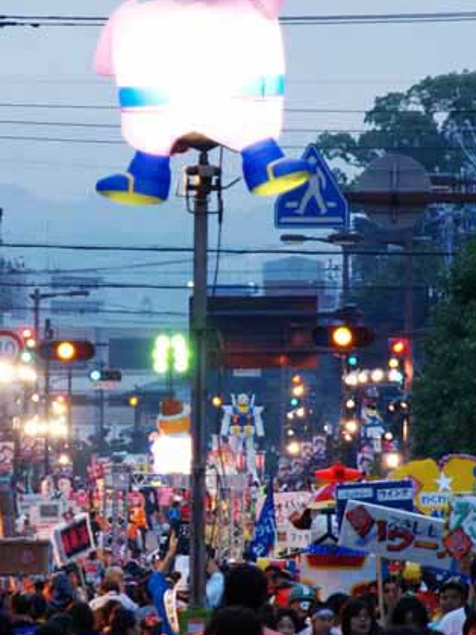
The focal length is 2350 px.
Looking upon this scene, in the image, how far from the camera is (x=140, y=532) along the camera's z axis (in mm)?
63591

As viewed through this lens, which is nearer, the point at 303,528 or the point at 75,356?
the point at 75,356

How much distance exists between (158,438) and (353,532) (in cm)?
707

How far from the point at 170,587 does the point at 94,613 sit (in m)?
5.59

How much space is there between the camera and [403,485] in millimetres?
24391

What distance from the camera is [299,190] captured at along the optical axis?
19.0 meters

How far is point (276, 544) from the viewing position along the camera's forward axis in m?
38.0

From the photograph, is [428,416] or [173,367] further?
[428,416]

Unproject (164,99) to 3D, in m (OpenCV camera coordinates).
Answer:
(-0.46, -1.36, 14.68)

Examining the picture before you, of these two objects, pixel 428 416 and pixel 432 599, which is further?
pixel 428 416

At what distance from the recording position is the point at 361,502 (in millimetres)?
22299

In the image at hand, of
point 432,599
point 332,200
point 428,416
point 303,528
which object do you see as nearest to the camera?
point 332,200

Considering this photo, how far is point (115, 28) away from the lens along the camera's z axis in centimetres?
1469

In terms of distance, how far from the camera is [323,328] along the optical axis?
25.6m

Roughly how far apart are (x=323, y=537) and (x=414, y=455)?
2727 centimetres

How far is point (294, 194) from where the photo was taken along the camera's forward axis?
1902 cm

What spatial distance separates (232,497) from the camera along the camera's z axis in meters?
52.1

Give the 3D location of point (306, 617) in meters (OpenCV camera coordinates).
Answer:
(0.71, 3.07, 24.00)

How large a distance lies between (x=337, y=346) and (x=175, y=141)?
32.8 feet

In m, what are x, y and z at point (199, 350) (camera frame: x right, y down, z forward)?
(-0.25, 0.21, 15.15)

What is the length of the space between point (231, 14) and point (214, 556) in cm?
2443

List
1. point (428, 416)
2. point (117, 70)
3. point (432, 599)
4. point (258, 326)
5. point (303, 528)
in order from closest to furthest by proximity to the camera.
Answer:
1. point (117, 70)
2. point (432, 599)
3. point (303, 528)
4. point (258, 326)
5. point (428, 416)

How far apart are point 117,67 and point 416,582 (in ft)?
56.7
